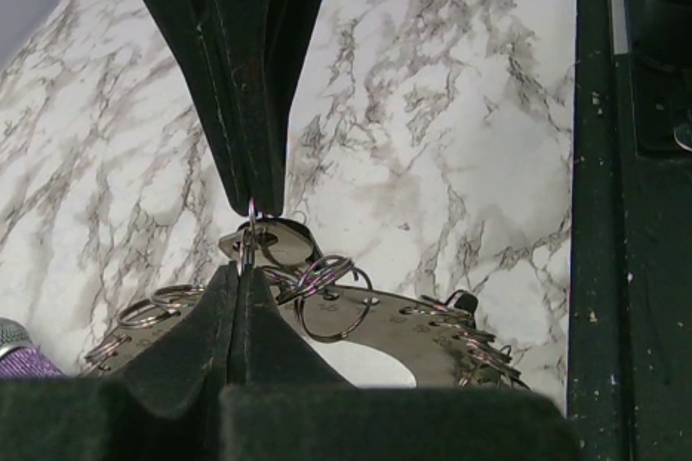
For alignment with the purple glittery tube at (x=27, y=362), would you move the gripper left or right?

left

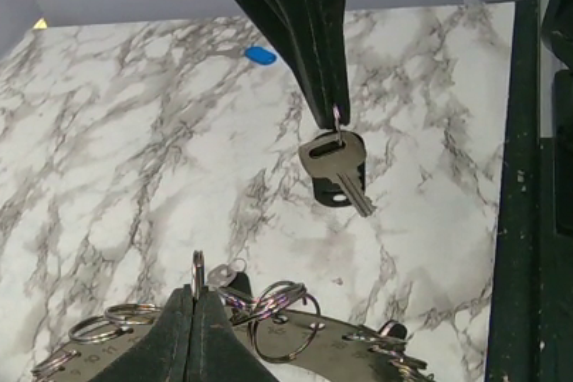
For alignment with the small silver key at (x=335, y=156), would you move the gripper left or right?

right

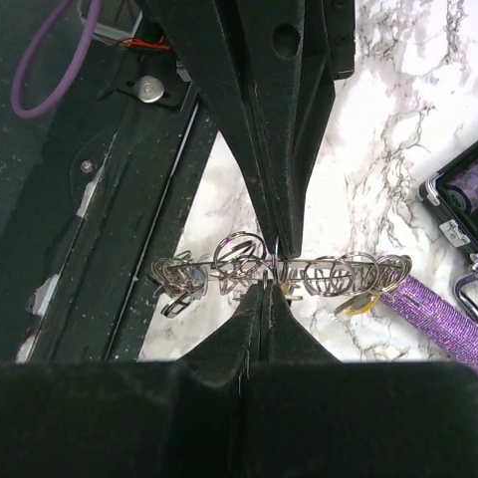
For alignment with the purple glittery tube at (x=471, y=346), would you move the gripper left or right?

right

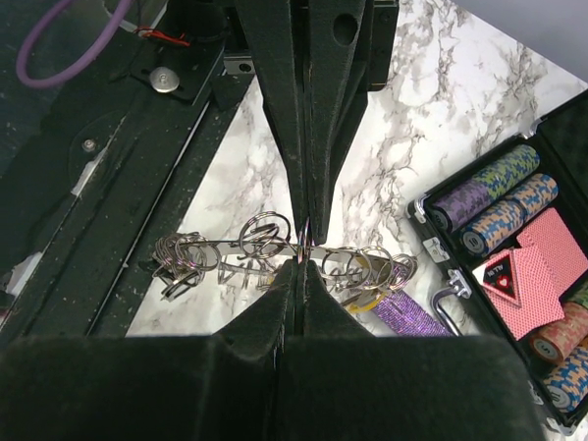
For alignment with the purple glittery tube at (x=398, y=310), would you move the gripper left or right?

right

